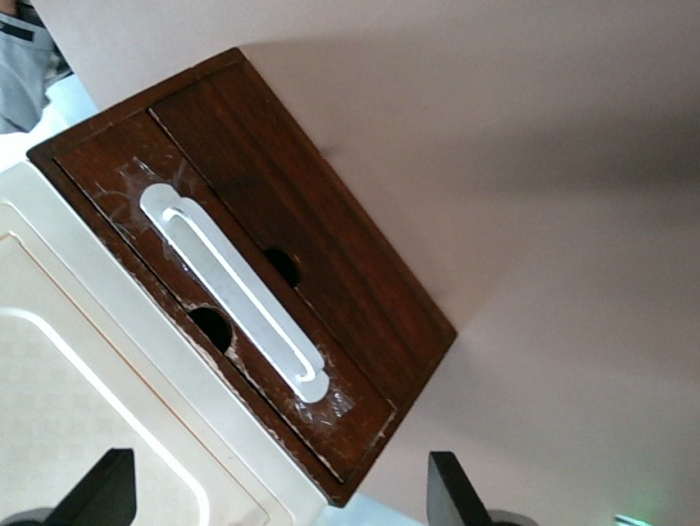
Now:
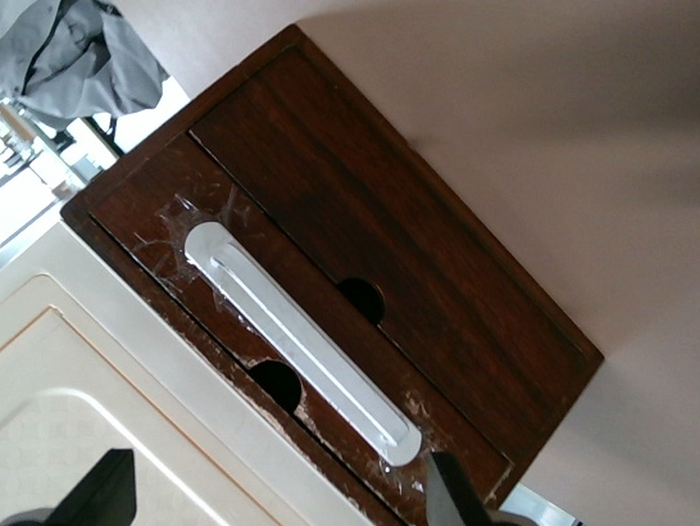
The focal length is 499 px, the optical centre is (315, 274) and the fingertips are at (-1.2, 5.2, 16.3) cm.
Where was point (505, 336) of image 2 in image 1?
[390, 308]
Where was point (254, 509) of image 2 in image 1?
[187, 437]
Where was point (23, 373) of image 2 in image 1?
out of view
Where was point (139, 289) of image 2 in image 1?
[96, 230]
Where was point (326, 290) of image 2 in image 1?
[255, 254]
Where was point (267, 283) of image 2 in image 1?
[208, 241]
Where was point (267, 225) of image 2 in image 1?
[209, 195]
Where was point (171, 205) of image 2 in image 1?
[129, 165]
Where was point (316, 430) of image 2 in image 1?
[243, 369]
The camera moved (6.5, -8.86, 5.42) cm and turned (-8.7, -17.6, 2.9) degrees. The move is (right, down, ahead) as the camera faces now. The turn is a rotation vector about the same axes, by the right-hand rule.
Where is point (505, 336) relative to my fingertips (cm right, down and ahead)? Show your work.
In image 1: (390, 308)
Lens distortion: small
Corrected for the turn = (390, 308) rotated by (8.7, 17.6, -2.9) degrees = (560, 223)
Shift in y = 223 - 336 = -113 px
Pixels from centre = 223 - 274 = -51 px
Depth = (focal length · move down - pixels from centre · move ahead) / shift = (499 · (-8.86) - (-51) · 5.42) / (-113) = (-4421.14 - (-276.42)) / (-113) = -4144.72 / (-113) = 36.7 cm
Right of the camera = (x - centre x) · depth / focal length = (505 - 315) · 36.7 / 499 = 14.0 cm
Down from the camera = (y - centre y) · depth / focal length = (336 - 274) · 36.7 / 499 = 4.6 cm
Offset = (right, down, depth) - fingertips = (14.0, 4.6, 36.7) - (-1.2, 5.2, 16.3) = (15.2, -0.6, 20.4) cm
Between the fingers? no
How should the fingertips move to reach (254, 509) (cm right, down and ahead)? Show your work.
In image 1: (187, 437)
Lens distortion: small
Corrected for the turn = (187, 437) rotated by (8.7, 17.6, -2.9) degrees = (351, 355)
Shift in y = 355 - 509 = -154 px
Pixels from centre = 355 - 274 = 81 px
Depth = (focal length · move down - pixels from centre · move ahead) / shift = (499 · (-8.86) - 81 · 5.42) / (-154) = (-4421.14 - 439.02) / (-154) = -4860.16 / (-154) = 31.6 cm
Right of the camera = (x - centre x) · depth / focal length = (254 - 315) · 31.6 / 499 = -3.9 cm
Down from the camera = (y - centre y) · depth / focal length = (509 - 274) · 31.6 / 499 = 14.9 cm
Offset = (right, down, depth) - fingertips = (-3.9, 14.9, 31.6) - (-1.2, 5.2, 16.3) = (-2.7, 9.7, 15.3) cm
Between the fingers? no
